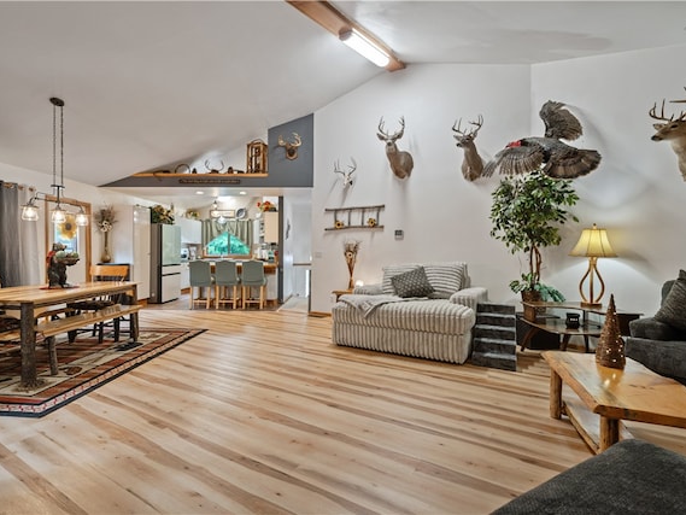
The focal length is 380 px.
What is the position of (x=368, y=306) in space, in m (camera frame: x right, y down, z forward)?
(0.26, 0.53, 4.08)

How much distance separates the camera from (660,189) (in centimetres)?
402

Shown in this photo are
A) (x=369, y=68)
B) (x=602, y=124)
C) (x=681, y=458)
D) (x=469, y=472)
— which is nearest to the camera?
(x=681, y=458)

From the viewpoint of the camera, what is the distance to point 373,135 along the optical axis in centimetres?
588

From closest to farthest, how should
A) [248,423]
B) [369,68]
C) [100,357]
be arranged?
[248,423], [100,357], [369,68]

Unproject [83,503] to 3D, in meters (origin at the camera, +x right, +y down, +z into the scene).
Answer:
(-1.05, 0.99, 1.50)

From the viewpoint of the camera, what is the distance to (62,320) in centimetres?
340

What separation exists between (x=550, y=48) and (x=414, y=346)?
11.7 ft

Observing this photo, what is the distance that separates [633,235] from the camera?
4146 mm

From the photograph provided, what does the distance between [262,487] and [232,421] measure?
0.73 m

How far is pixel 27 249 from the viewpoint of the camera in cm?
488

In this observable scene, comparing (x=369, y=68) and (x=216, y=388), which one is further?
(x=369, y=68)

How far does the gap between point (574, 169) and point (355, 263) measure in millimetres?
3068

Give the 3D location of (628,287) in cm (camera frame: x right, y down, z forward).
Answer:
(302, 32, 419)

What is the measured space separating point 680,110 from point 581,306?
2180 mm

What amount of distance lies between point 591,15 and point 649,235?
2.22m

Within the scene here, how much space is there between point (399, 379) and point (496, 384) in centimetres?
76

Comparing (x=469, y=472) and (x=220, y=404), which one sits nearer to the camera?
(x=469, y=472)

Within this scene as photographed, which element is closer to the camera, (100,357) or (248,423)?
(248,423)

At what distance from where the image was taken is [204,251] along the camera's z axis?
9.87 meters

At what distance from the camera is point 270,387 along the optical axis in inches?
114

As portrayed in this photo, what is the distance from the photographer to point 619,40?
12.9ft

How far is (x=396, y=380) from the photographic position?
315 centimetres
